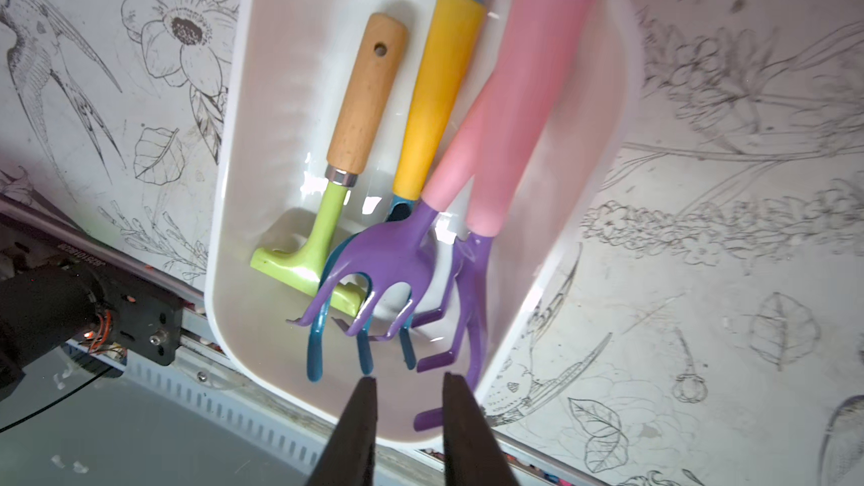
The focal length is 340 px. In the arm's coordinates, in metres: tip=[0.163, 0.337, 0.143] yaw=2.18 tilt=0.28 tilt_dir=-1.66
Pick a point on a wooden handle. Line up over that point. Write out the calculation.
Wooden handle: at (386, 34)
Going straight down, the gripper lands at: (456, 228)
Gap right in the image ≈ -0.038 m
Gap up in the image ≈ 0.105 m
Image right, in the arm's axes = (cos(yaw), sin(yaw)) = (cos(2.18), sin(2.18)) = (-0.572, 0.820)
Image up, in the arm's axes = (-sin(yaw), cos(yaw)) = (-0.820, -0.572)
Move = gap right × image right + gap up × image up = -0.038 × (-0.572, 0.820) + 0.105 × (-0.820, -0.572) = (-0.064, -0.091) m
New position = tip + move = (0.163, 0.337) + (-0.064, -0.091) = (0.099, 0.246) m
Distance to move = √((-0.064)² + (-0.091)²) = 0.111 m
Lined up before moving (within 0.02 m)? 0.111 ≥ 0.02, so no
